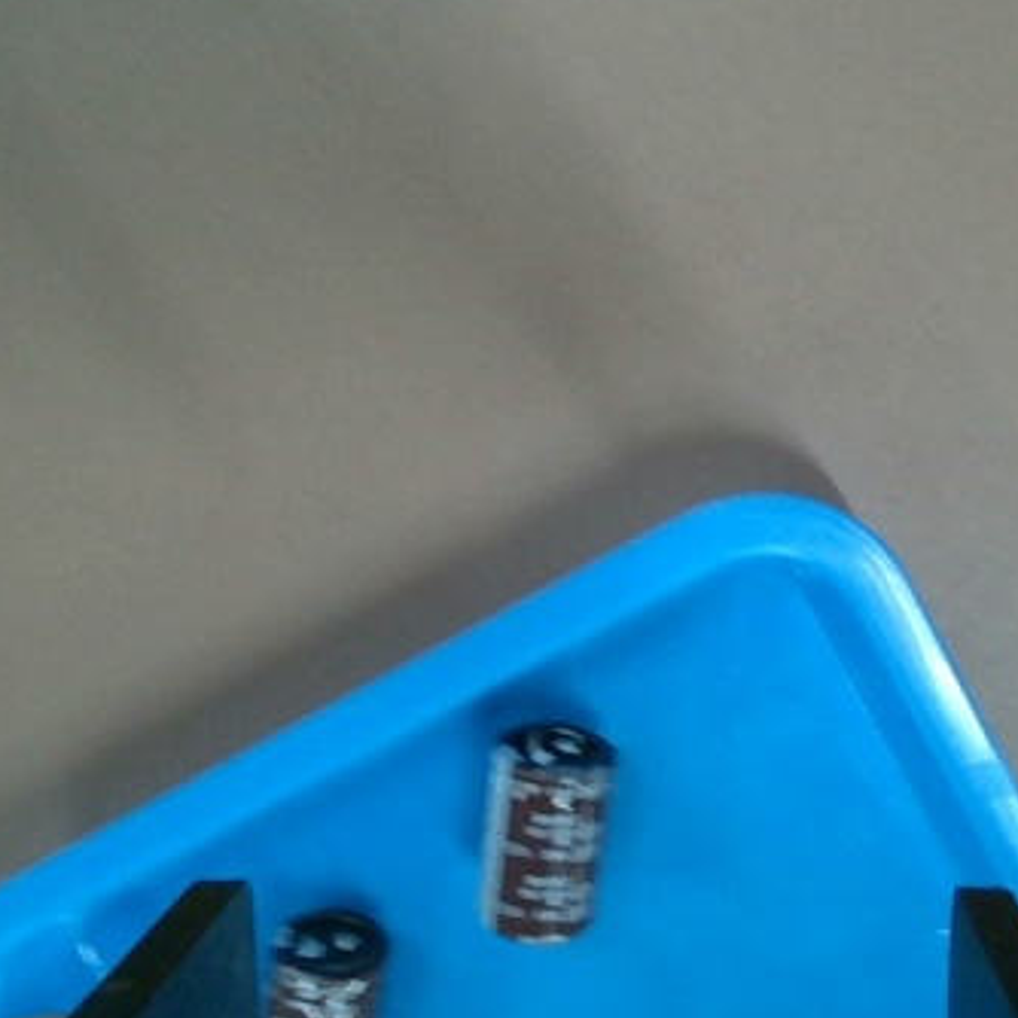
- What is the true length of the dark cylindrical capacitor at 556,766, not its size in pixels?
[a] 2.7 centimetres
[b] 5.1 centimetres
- [b] 5.1 centimetres
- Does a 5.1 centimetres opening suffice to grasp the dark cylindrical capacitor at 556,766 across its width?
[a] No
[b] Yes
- [b] Yes
